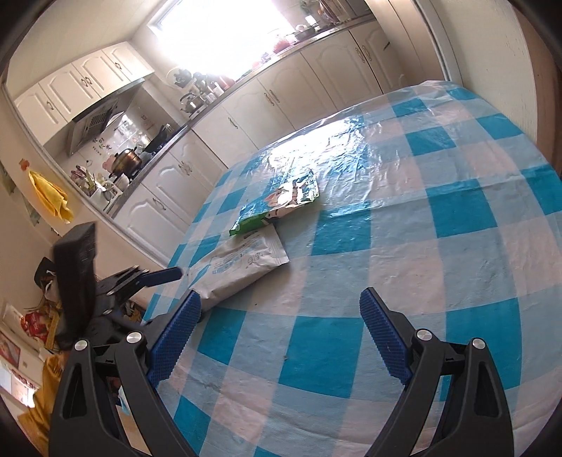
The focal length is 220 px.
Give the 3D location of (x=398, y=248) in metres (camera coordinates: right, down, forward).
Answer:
(0.088, 0.012, 0.148)

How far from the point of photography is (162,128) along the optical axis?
65.52 inches

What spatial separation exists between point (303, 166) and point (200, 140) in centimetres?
195.0

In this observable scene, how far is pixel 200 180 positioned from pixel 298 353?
1.906 meters

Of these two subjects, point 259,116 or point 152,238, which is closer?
point 152,238

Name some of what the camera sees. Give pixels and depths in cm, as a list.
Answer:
- white package [239,271]: 21.8 cm
- snack bag [278,206]: 24.8 cm

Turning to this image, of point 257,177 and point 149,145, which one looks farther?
point 149,145

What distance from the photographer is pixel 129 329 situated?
13.4 cm

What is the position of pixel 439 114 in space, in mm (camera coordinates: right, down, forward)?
(219, -164, 207)

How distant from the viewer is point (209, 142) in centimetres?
190.9

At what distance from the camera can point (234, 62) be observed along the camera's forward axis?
1682 mm

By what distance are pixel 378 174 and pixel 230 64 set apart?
7.675 feet

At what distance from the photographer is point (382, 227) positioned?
0.168m

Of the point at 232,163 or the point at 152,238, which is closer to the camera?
the point at 152,238

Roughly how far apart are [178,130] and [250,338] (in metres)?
2.286

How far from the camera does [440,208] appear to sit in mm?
142

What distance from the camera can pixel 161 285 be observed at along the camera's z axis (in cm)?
34.5

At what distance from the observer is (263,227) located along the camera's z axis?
0.838 ft
